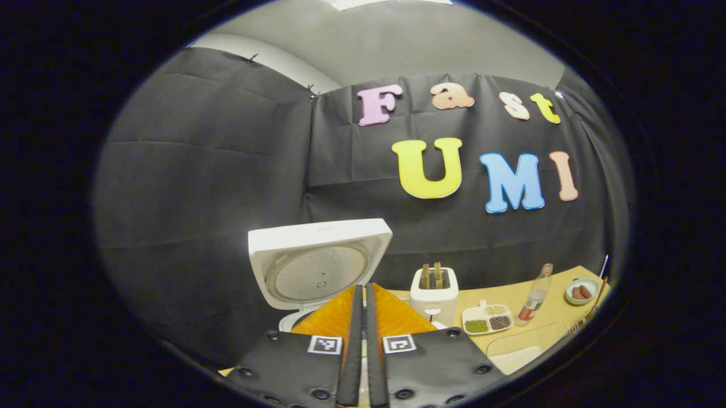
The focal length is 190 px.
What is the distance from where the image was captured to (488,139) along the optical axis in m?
0.674

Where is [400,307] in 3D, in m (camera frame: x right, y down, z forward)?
(0.026, 0.081, 0.105)

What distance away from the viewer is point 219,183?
56.8 cm

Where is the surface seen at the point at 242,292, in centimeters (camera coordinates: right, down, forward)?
(-54.8, 44.4, 59.4)

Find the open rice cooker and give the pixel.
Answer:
(317,266)

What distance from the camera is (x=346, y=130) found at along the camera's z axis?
1006 mm

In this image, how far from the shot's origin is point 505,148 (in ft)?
2.072

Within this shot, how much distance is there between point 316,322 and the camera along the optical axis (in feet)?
0.284

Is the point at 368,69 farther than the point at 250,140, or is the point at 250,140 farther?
the point at 368,69

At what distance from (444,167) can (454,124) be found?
28.3 cm

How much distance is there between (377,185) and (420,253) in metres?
0.421

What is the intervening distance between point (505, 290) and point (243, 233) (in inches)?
44.93

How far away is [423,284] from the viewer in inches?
17.50

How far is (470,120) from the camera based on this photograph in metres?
0.712

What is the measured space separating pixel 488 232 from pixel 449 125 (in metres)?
0.616

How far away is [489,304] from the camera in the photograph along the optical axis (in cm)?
42.9

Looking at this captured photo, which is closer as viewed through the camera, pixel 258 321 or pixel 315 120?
pixel 258 321

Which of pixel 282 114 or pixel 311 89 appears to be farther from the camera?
pixel 311 89
